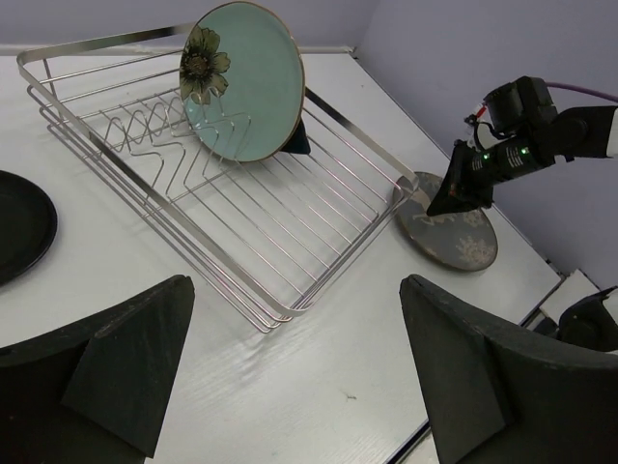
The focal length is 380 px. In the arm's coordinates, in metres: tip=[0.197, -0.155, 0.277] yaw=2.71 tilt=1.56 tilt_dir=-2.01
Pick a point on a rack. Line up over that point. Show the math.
Rack: at (271, 229)
Where the gripper would land: (200, 426)
Gap right in the image ≈ 0.054 m
Gap up in the image ≈ 0.252 m
Image right, in the arm's axes = (cos(yaw), sin(yaw)) = (cos(2.71), sin(2.71)) = (-0.908, 0.418)
Image up, in the arm's axes = (-sin(yaw), cos(yaw)) = (-0.418, -0.908)
Move = gap right × image right + gap up × image up = 0.054 × (-0.908, 0.418) + 0.252 × (-0.418, -0.908) = (-0.154, -0.206) m
Goal = tip + move = (0.197, -0.155) + (-0.154, -0.206) = (0.043, -0.361) m
Distance to move = √((-0.154)² + (-0.206)²) = 0.257 m
Lined up before the move (within 0.02 m)? 0.257 ≥ 0.02, so no
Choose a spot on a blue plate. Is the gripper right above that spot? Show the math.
Blue plate: at (241, 63)
Where the gripper would land: (200, 426)
Gap right in the image ≈ -0.035 m (measured in the arm's xy plane; from this camera angle, the point appears right of the landing spot)
Gap up in the image ≈ 0.411 m
Image right, in the arm's axes = (cos(yaw), sin(yaw)) = (cos(2.71), sin(2.71)) = (-0.908, 0.418)
Image up, in the arm's axes = (-sin(yaw), cos(yaw)) = (-0.418, -0.908)
Move = gap right × image right + gap up × image up = -0.035 × (-0.908, 0.418) + 0.411 × (-0.418, -0.908) = (-0.140, -0.388) m
Goal = tip + move = (0.197, -0.155) + (-0.140, -0.388) = (0.057, -0.543) m
Distance to move = √((-0.140)² + (-0.388)²) = 0.412 m
Lined up (within 0.02 m)? 0.412 ≥ 0.02, so no
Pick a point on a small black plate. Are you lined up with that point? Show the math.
Small black plate: at (29, 217)
Where the gripper would land: (200, 426)
Gap right in the image ≈ -0.212 m
Gap up in the image ≈ 0.184 m
Image right, in the arm's axes = (cos(yaw), sin(yaw)) = (cos(2.71), sin(2.71)) = (-0.908, 0.418)
Image up, in the arm's axes = (-sin(yaw), cos(yaw)) = (-0.418, -0.908)
Move = gap right × image right + gap up × image up = -0.212 × (-0.908, 0.418) + 0.184 × (-0.418, -0.908) = (0.116, -0.256) m
Goal = tip + move = (0.197, -0.155) + (0.116, -0.256) = (0.313, -0.411) m
Distance to move = √(0.116² + (-0.256)²) = 0.281 m
Lined up (within 0.02 m)? 0.281 ≥ 0.02, so no
